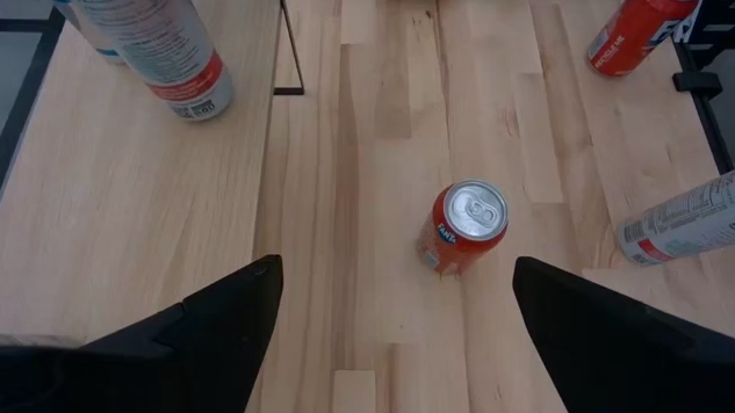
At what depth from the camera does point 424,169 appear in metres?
0.460

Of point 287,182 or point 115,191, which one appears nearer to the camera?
point 115,191

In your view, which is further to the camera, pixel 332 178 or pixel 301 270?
pixel 332 178

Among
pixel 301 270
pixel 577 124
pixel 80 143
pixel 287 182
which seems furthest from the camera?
pixel 577 124

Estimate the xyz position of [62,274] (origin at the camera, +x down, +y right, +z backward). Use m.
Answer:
(0.049, -0.218, -0.266)

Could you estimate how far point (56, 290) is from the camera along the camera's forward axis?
26.2 centimetres

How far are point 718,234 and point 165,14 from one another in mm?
453

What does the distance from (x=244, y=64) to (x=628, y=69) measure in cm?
48.3

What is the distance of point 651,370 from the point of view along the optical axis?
2.43 inches

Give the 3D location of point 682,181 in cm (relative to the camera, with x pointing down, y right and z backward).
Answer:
(-3.1, 38.9, -45.9)

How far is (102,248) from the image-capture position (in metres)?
0.273

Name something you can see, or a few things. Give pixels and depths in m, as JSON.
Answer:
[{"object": "orange can", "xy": [466, 227], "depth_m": 0.308}]

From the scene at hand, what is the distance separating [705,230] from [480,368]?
0.782 feet

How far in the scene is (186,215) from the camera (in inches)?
11.13

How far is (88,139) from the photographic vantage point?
0.998 feet

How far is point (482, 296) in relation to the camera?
40.7 cm

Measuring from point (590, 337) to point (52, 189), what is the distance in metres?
0.362

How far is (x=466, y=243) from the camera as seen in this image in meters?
0.310
